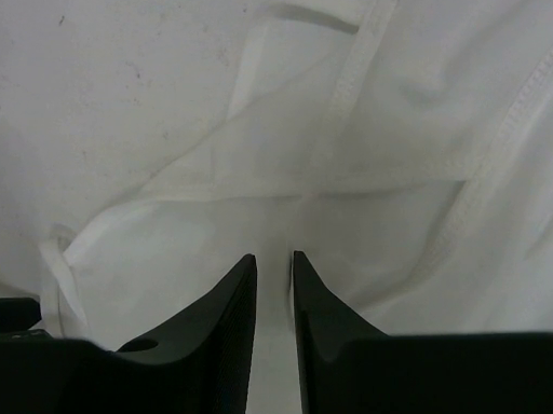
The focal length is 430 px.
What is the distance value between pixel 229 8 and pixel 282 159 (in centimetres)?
6.3

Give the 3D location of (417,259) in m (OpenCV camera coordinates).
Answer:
(0.049, 0.018, 0.147)

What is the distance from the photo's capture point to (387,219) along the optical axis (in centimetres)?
15.0

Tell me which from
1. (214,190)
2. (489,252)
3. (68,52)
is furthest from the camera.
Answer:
(68,52)

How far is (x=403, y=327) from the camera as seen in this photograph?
15.2 centimetres

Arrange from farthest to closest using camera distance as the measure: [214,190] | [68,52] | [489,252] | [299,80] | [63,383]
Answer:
[68,52]
[214,190]
[299,80]
[489,252]
[63,383]

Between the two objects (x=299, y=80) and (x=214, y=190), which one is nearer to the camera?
(x=299, y=80)

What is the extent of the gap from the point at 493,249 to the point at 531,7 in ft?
0.25

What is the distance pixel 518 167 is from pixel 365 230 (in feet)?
0.18

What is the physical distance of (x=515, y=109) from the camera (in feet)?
0.42

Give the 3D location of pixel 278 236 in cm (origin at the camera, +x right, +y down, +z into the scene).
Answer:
(0.1, 1.2, 16.9)

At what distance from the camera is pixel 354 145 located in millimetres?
151

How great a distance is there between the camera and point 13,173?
0.773 feet

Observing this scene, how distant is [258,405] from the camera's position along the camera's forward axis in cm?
18.4

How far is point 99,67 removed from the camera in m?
0.20

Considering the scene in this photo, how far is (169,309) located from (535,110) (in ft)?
0.55

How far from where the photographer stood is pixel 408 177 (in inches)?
5.69

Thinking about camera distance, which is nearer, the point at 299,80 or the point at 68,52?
the point at 299,80

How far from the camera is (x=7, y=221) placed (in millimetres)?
243

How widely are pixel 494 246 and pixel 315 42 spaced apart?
0.306 ft

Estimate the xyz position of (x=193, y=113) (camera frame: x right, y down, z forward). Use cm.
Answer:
(-3.5, -3.9, 17.9)

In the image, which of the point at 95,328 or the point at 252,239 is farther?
the point at 95,328

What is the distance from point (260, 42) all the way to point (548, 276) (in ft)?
0.42
